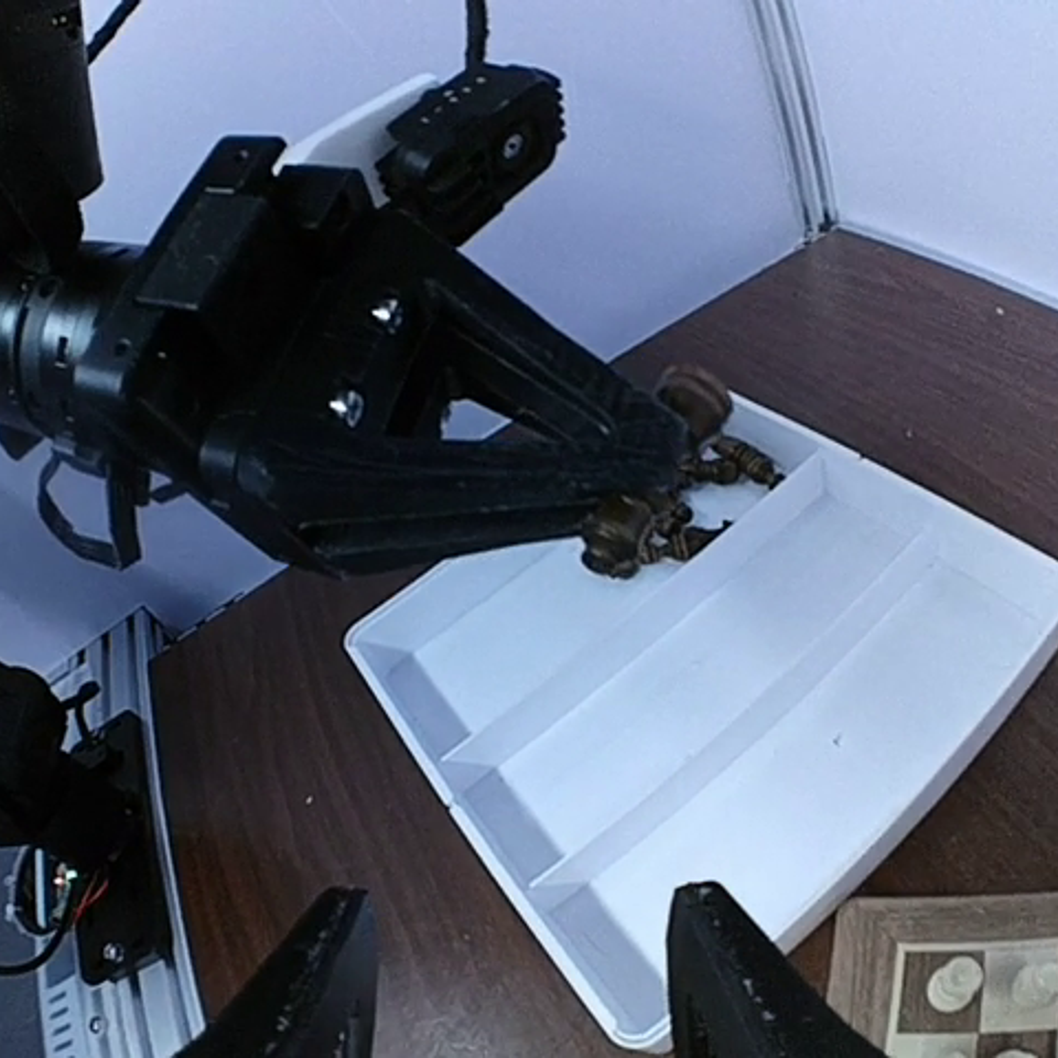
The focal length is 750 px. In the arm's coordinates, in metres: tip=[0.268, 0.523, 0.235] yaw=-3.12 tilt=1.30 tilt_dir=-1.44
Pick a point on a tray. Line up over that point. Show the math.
Tray: pixel (787, 706)
Spot straight below the gripper: below the picture
Gap right in the picture: about 0.055 m
Gap up in the picture: about 0.154 m
Picture right, in the arm's axes = (cos(yaw), sin(yaw)) = (cos(-3.12), sin(-3.12)) = (-1.000, -0.022)
Picture up, in the arm's axes = (-sin(yaw), cos(yaw)) = (0.022, -1.000)
Move = gap right * picture right + gap up * picture up = 0.055 * (-1.000, -0.022) + 0.154 * (0.022, -1.000) = (-0.052, -0.155) m
Goal = tip + move = (0.268, 0.523) + (-0.052, -0.155) = (0.216, 0.368) m
Length of the move = sqrt((-0.052)^2 + (-0.155)^2) = 0.163 m
Lined up already (within 0.02 m)? 0.163 >= 0.02, so no
